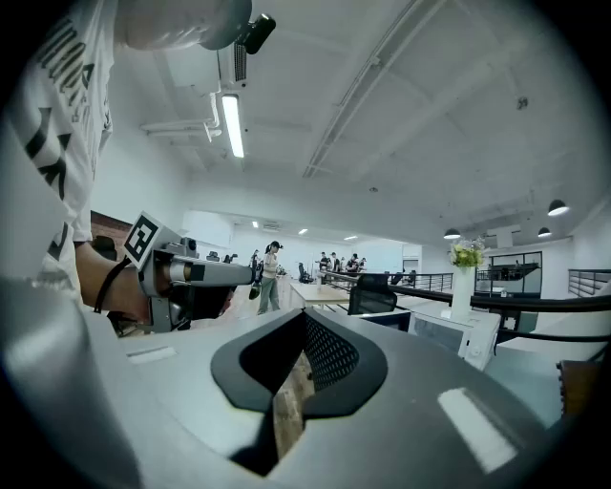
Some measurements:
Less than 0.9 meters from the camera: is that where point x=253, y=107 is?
no

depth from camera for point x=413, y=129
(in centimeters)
It's 179.9 centimeters away.

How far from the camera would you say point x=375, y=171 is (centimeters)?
About 306.8 centimeters.

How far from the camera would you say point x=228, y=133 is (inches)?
Its depth is about 61.5 inches.

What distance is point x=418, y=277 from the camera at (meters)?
Approximately 4.404 meters.

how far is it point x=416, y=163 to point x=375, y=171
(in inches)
approx 37.6 inches

